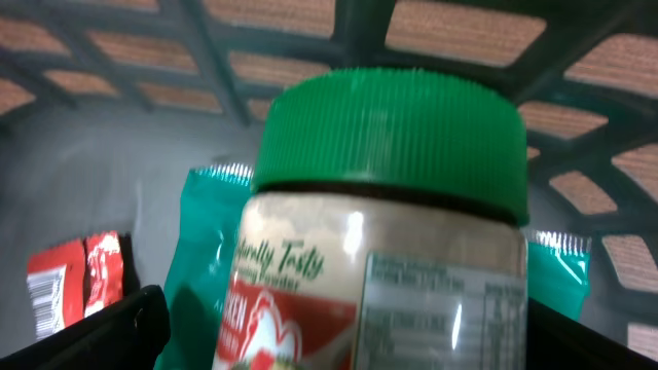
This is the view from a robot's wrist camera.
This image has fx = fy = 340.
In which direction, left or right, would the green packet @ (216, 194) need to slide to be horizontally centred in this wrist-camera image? right
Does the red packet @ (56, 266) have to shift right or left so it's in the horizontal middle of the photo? right
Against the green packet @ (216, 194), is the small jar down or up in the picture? down
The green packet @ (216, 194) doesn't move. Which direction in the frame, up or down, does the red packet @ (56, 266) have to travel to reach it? up
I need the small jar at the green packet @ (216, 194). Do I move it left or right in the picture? left
